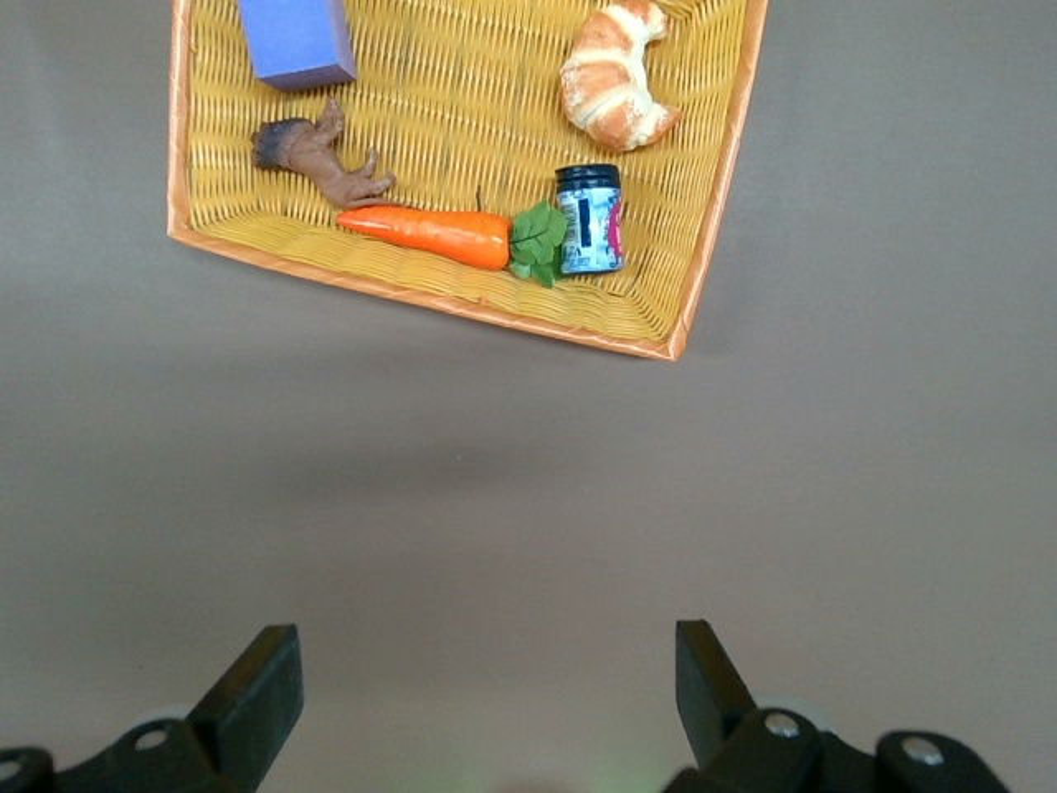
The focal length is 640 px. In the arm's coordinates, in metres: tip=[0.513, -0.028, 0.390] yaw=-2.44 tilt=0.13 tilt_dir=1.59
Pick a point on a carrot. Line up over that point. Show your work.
Carrot: pixel (468, 238)
Spot straight below the gripper: (550, 375)
Offset right in the picture ≈ -0.060 m
Offset up in the picture ≈ 0.111 m
Picture right, in the arm's axes = (cos(yaw), sin(yaw)) = (cos(-2.44), sin(-2.44)) = (-0.764, -0.645)
Picture up, in the arm's axes = (-sin(yaw), cos(yaw)) = (0.645, -0.764)
Move = offset right × picture right + offset up × picture up = -0.060 × (-0.764, -0.645) + 0.111 × (0.645, -0.764) = (0.117, -0.046) m
Goal = tip + move = (0.513, -0.028) + (0.117, -0.046) = (0.630, -0.074) m
Length of the move = √(0.117² + (-0.046)²) = 0.126 m
Lined up before moving (within 0.02 m)? 0.126 ≥ 0.02, so no
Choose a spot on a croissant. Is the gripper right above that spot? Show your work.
Croissant: pixel (606, 99)
Spot straight below the gripper: (550, 375)
Offset right in the picture ≈ 0.044 m
Offset up in the picture ≈ 0.202 m
Picture right, in the arm's axes = (cos(yaw), sin(yaw)) = (cos(-2.44), sin(-2.44)) = (-0.764, -0.645)
Picture up, in the arm's axes = (-sin(yaw), cos(yaw)) = (0.645, -0.764)
Move = offset right × picture right + offset up × picture up = 0.044 × (-0.764, -0.645) + 0.202 × (0.645, -0.764) = (0.097, -0.183) m
Goal = tip + move = (0.513, -0.028) + (0.097, -0.183) = (0.610, -0.211) m
Length of the move = √(0.097² + (-0.183)²) = 0.207 m
Lined up (within 0.02 m)? 0.207 ≥ 0.02, so no
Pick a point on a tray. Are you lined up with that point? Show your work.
Tray: pixel (453, 98)
Spot straight below the gripper: (550, 375)
Offset right in the picture ≈ -0.072 m
Offset up in the picture ≈ 0.217 m
Picture right, in the arm's axes = (cos(yaw), sin(yaw)) = (cos(-2.44), sin(-2.44)) = (-0.764, -0.645)
Picture up, in the arm's axes = (-sin(yaw), cos(yaw)) = (0.645, -0.764)
Move = offset right × picture right + offset up × picture up = -0.072 × (-0.764, -0.645) + 0.217 × (0.645, -0.764) = (0.195, -0.119) m
Goal = tip + move = (0.513, -0.028) + (0.195, -0.119) = (0.708, -0.147) m
Length of the move = √(0.195² + (-0.119)²) = 0.228 m
Lined up (within 0.02 m)? 0.228 ≥ 0.02, so no
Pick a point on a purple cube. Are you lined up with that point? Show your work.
Purple cube: pixel (299, 45)
Spot straight below the gripper: (550, 375)
Offset right in the picture ≈ -0.165 m
Offset up in the picture ≈ 0.240 m
Picture right, in the arm's axes = (cos(yaw), sin(yaw)) = (cos(-2.44), sin(-2.44)) = (-0.764, -0.645)
Picture up, in the arm's axes = (-sin(yaw), cos(yaw)) = (0.645, -0.764)
Move = offset right × picture right + offset up × picture up = -0.165 × (-0.764, -0.645) + 0.240 × (0.645, -0.764) = (0.281, -0.077) m
Goal = tip + move = (0.513, -0.028) + (0.281, -0.077) = (0.794, -0.105) m
Length of the move = √(0.281² + (-0.077)²) = 0.291 m
Lined up (within 0.02 m)? 0.291 ≥ 0.02, so no
